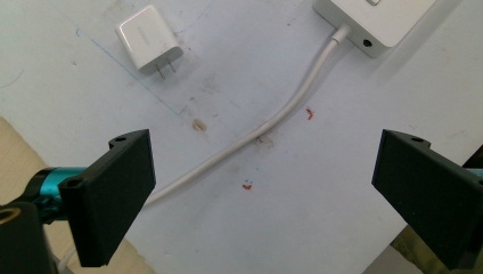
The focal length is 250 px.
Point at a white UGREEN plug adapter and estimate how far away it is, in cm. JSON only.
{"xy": [145, 33], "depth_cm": 23.4}
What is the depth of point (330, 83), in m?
0.25
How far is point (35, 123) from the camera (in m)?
0.27
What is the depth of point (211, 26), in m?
0.26
